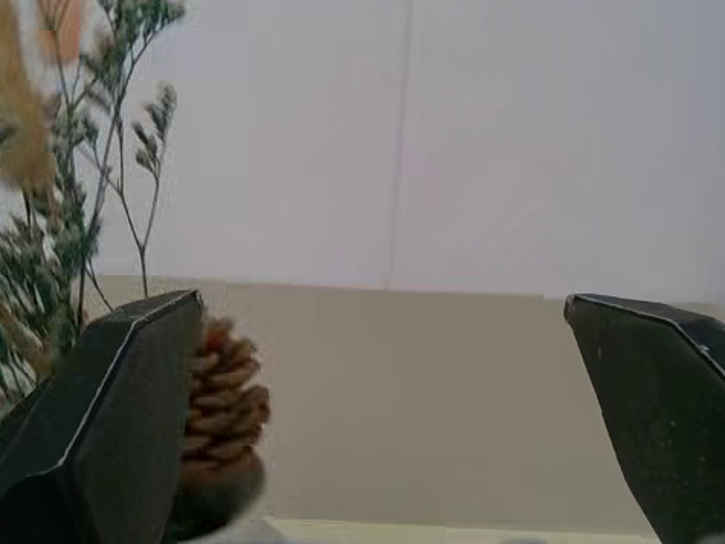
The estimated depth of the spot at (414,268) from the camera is 70.5 centimetres.
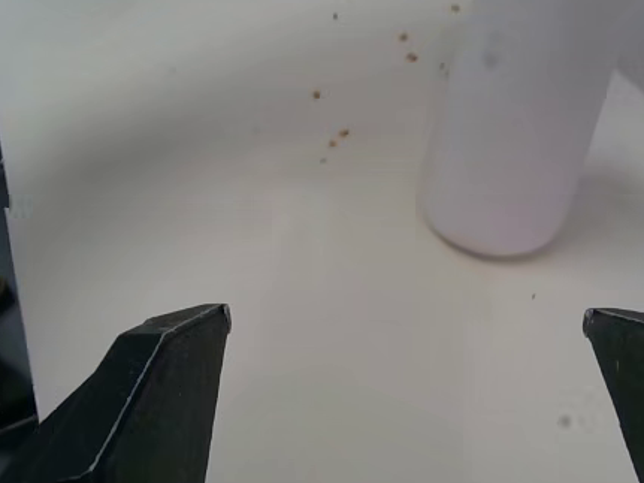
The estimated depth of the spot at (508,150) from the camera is 25.3 centimetres.
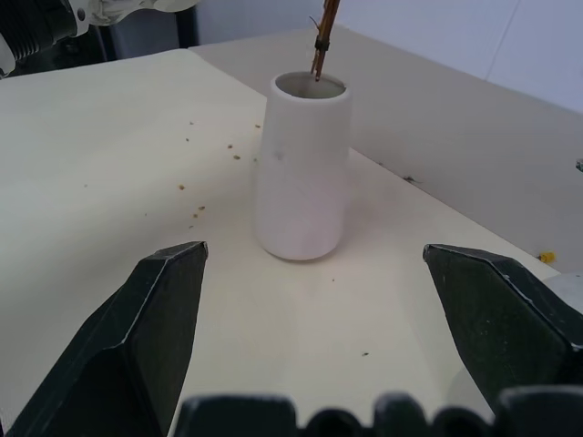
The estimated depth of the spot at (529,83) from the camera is 61.4 centimetres.
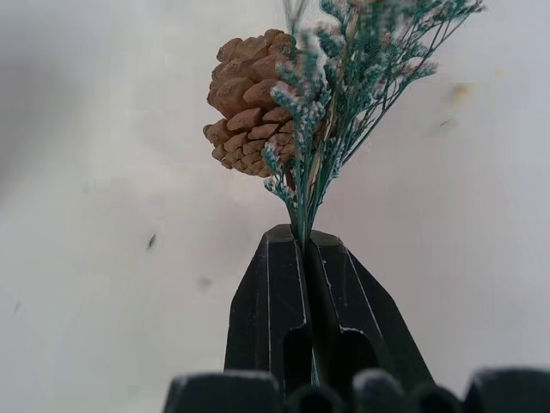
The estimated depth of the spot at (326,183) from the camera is 9.4 centimetres.
